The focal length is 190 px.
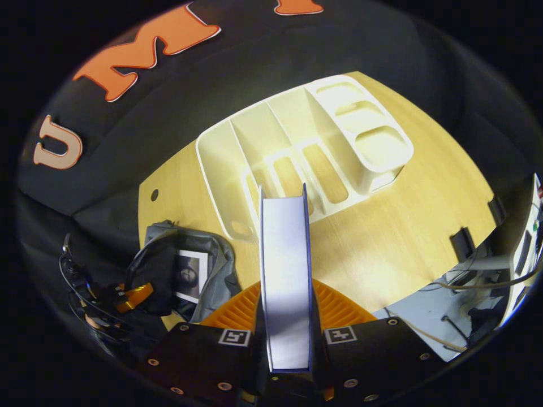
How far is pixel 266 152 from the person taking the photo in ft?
1.427

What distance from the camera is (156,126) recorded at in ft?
1.574

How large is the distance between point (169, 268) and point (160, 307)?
12.8 cm

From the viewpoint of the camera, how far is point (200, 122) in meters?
0.557

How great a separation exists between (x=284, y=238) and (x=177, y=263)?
0.434 meters

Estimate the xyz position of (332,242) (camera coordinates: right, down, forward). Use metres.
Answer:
(0.126, 0.090, 0.363)

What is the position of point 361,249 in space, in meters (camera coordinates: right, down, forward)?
(0.183, 0.100, 0.335)

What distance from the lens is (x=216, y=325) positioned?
0.077 meters

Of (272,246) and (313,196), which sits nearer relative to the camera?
(272,246)

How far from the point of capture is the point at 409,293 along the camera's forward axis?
26.3 cm

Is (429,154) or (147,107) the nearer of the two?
(429,154)

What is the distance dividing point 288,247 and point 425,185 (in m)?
0.391

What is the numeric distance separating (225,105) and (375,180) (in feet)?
1.715

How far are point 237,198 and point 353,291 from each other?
33.5 cm

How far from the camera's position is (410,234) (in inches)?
11.89

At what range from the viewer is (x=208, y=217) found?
49.7cm

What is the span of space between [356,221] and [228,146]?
316 mm

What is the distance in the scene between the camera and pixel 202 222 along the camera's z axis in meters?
0.501

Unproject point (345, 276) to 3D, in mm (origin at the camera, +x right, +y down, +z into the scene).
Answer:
(150, 164, 330)

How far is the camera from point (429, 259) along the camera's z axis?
0.881 feet

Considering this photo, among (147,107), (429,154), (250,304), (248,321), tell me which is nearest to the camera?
(248,321)

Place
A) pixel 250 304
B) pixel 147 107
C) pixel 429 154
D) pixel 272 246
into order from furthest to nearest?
pixel 147 107 → pixel 429 154 → pixel 272 246 → pixel 250 304

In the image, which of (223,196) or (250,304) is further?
(223,196)
